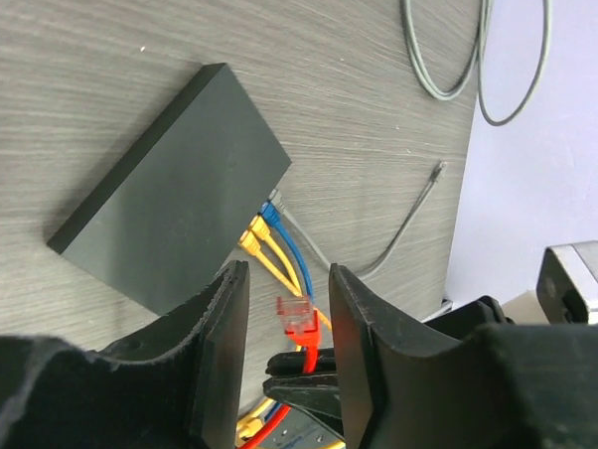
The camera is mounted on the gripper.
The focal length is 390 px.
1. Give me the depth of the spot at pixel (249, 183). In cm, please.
The depth of the spot at pixel (249, 183) is 29.6 centimetres.
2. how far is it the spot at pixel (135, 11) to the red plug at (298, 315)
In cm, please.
Taking depth into account, the spot at pixel (135, 11) and the red plug at (298, 315) are 20.9 centimetres apart.
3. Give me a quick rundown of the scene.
A dark, flat box sits on a wood-grain surface with several network cables running from one side. Black gripper fingers are in the foreground, with a red connector visible between them. More grey cable lies toward the upper right, near a pale surface.
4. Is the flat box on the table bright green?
No, it's dark grey or black.
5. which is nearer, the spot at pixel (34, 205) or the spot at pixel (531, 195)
Of the spot at pixel (34, 205) and the spot at pixel (531, 195), the camera is closer to the spot at pixel (34, 205).
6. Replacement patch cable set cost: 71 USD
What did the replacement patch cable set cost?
71 USD
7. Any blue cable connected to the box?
Yes, there is one.
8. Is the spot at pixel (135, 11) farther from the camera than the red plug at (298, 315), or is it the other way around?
Of the spot at pixel (135, 11) and the red plug at (298, 315), the more distant from the viewpoint is the spot at pixel (135, 11).
